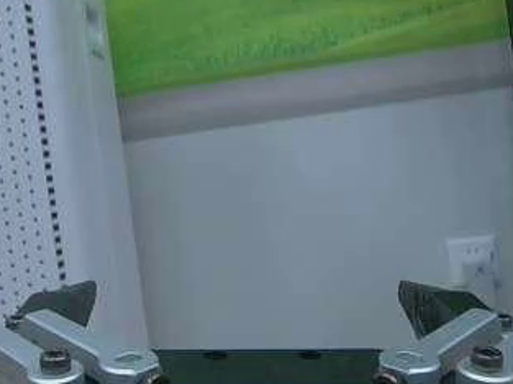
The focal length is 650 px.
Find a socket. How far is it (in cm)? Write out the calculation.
Location: (472, 255)
Opposite edges: (449, 273), (498, 271)
Apparent size = sqrt((498 - 449)**2 + (273 - 271)**2) = 49 px
Actual size ~ 8.3 cm
Depth = focal length * actual size / apparent size = 650 * 8.3 / 49 = 110.1 cm
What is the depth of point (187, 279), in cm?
119.8
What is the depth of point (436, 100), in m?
1.150
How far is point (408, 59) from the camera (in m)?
1.153
